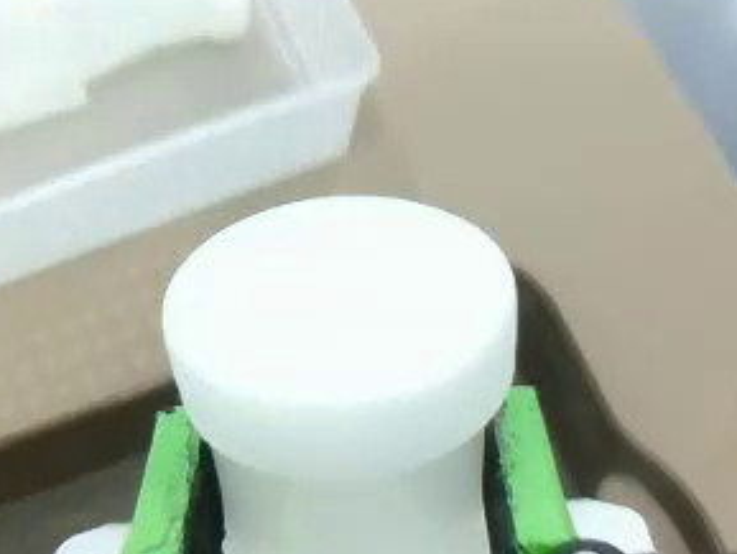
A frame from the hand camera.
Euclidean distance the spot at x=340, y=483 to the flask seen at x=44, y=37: 11.9 inches.
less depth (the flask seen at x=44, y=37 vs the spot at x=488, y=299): The spot at x=488, y=299.
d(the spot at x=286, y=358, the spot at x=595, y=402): 9.8 inches.
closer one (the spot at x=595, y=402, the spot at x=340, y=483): The spot at x=340, y=483.
